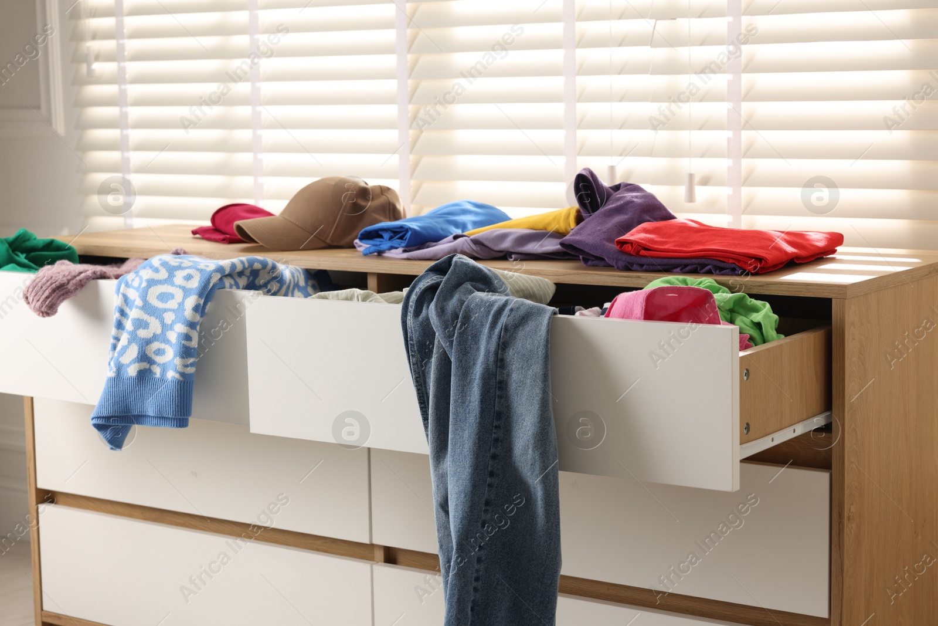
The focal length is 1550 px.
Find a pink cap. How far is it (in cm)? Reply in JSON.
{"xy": [666, 305], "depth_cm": 208.6}
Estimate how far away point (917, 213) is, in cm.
261.2
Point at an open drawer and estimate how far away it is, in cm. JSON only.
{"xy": [594, 391], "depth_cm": 203.3}
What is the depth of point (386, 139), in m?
3.159
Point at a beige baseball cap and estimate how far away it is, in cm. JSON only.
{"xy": [325, 216], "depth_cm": 275.8}
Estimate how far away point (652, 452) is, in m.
2.002
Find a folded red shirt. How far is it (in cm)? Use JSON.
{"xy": [728, 244], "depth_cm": 232.1}
